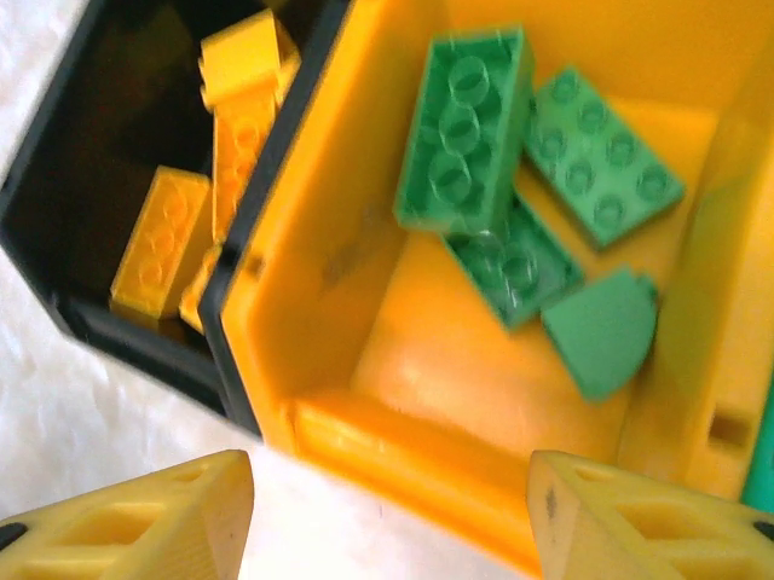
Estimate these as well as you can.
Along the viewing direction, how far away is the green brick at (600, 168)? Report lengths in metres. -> About 0.163 m from the camera.
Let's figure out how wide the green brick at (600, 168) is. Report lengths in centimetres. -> It measures about 3.1 cm.
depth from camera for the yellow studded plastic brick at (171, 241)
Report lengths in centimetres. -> Approximately 21.6 cm.
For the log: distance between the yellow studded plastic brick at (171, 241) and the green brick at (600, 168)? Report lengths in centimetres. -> It comes to 18.1 cm.
